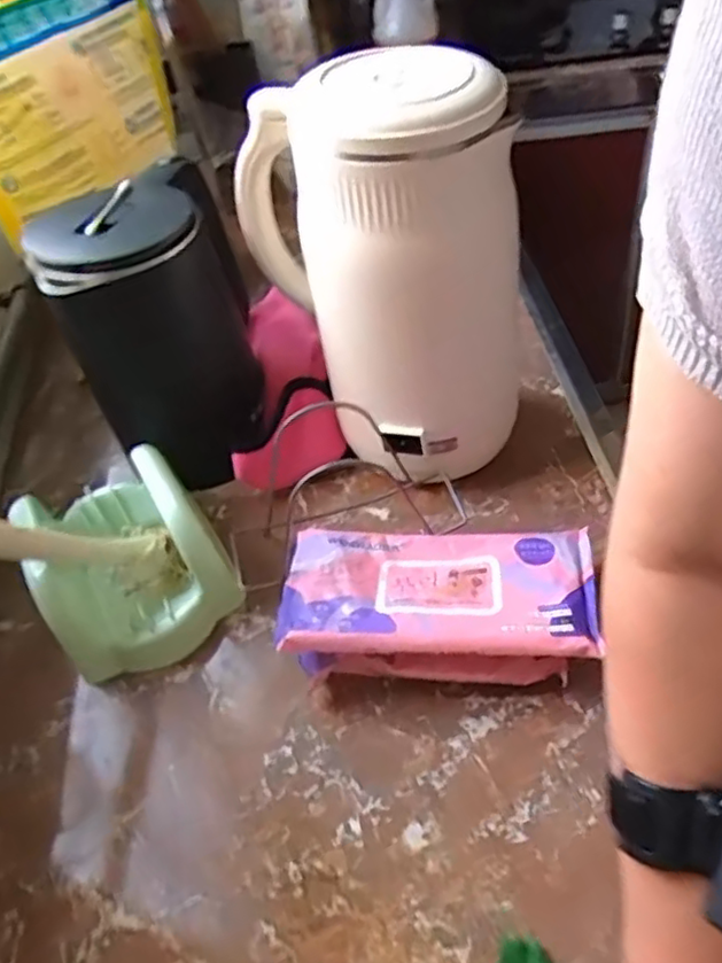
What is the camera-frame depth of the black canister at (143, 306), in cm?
61.8
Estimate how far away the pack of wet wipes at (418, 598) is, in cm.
50.8
